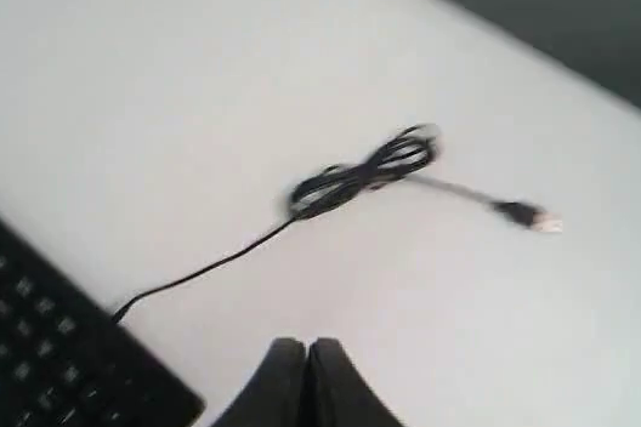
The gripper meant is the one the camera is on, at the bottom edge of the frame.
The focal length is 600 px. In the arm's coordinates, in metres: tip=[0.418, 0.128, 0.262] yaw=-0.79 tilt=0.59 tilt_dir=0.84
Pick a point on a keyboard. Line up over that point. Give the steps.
Keyboard: at (45, 410)
Where the gripper would land: (307, 397)
Gap right in the image ≈ -0.153 m
Gap up in the image ≈ -0.008 m
Image right, in the arm's axes = (cos(yaw), sin(yaw)) = (cos(-0.79), sin(-0.79)) = (0.704, -0.710)
Image up, in the arm's axes = (-sin(yaw), cos(yaw)) = (0.710, 0.704)
Move = gap right × image right + gap up × image up = -0.153 × (0.704, -0.710) + (-0.008) × (0.710, 0.704) = (-0.113, 0.103) m
Target = tip + move = (0.418, 0.128) + (-0.113, 0.103) = (0.305, 0.231) m
Length of the move = √((-0.113)² + 0.103²) = 0.153 m
Lined up already (within 0.02 m)? 0.153 ≥ 0.02, so no
